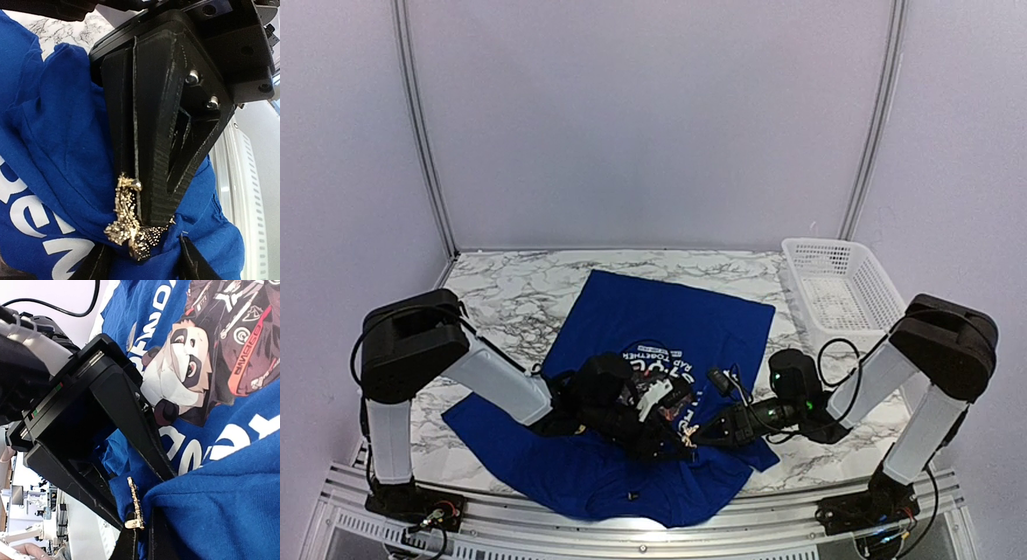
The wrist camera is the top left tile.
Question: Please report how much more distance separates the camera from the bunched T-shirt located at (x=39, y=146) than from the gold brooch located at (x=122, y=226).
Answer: 2.1 cm

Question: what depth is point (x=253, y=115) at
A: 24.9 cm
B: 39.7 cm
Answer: B: 39.7 cm

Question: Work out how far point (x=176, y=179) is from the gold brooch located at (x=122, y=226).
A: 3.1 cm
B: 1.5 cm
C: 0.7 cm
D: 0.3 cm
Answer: A: 3.1 cm

